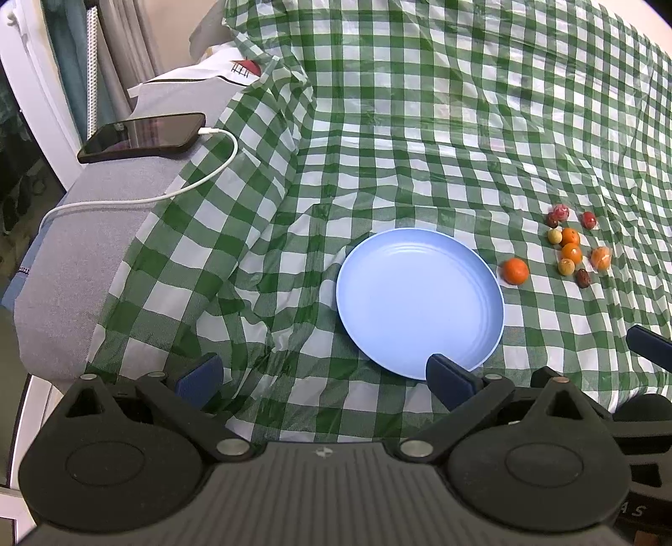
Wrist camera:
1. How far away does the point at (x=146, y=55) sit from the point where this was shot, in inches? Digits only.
25.4
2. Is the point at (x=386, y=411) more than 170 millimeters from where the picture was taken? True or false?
True
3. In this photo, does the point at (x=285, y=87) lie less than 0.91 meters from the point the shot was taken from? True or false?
True
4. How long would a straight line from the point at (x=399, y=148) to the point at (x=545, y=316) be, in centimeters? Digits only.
38.2
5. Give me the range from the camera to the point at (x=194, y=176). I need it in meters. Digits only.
0.303
